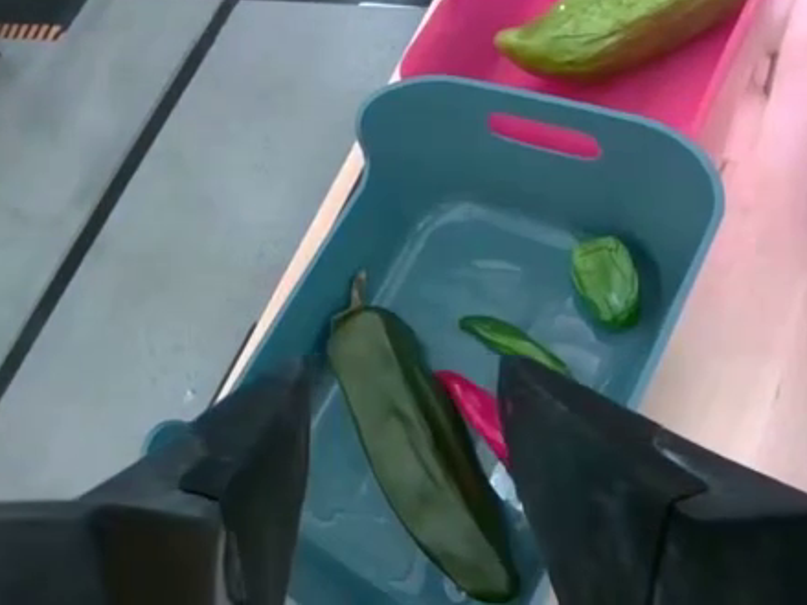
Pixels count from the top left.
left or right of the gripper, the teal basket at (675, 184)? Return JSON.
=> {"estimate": "right"}
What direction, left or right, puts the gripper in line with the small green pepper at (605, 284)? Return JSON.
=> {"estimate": "right"}
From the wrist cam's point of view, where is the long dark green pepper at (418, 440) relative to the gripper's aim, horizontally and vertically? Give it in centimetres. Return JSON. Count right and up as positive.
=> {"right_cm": 1.6, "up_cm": -8.2}
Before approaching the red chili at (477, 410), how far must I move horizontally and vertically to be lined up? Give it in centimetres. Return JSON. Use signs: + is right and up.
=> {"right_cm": 4.3, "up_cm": -8.1}
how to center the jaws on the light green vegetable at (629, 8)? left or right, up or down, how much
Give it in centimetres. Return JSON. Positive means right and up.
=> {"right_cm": 11.7, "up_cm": 8.0}
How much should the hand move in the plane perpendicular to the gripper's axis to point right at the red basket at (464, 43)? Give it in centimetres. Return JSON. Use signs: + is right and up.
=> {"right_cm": 4.7, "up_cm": 6.6}
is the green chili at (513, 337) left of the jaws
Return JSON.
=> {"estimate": false}
